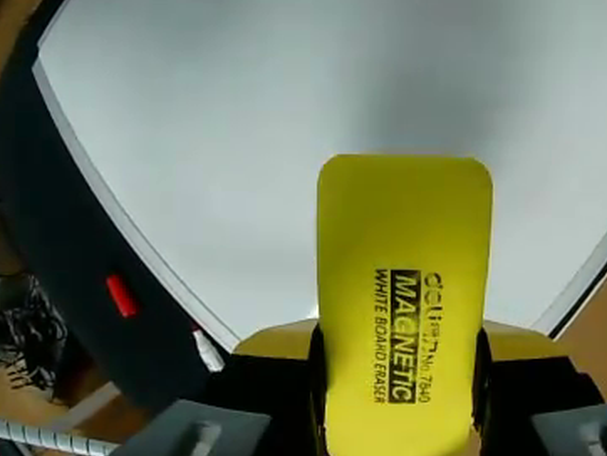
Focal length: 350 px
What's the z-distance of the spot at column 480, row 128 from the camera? 21.1 cm
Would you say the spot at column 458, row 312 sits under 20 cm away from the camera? yes
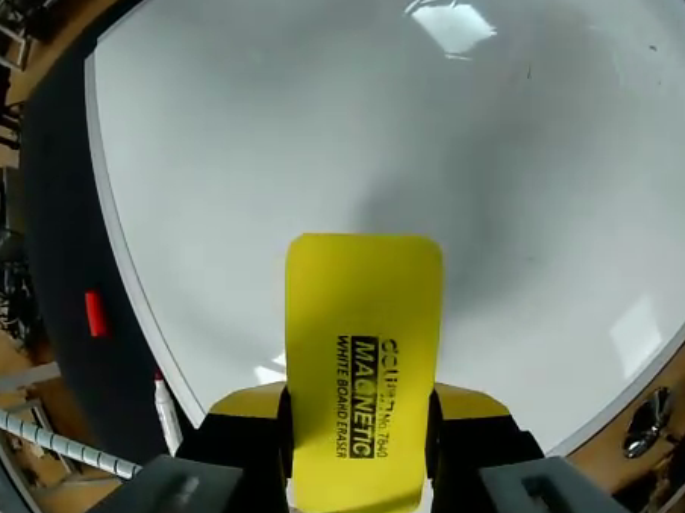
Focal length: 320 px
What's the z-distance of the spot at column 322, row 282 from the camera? 9.2 cm
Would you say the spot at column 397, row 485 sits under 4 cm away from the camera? no
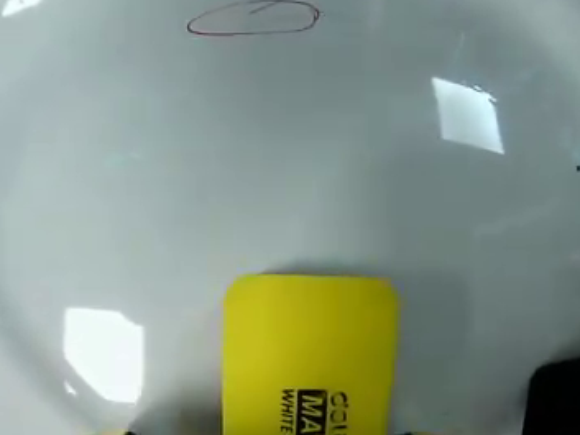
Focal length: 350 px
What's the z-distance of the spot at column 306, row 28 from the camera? 14.7 cm
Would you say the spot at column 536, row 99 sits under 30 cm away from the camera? yes
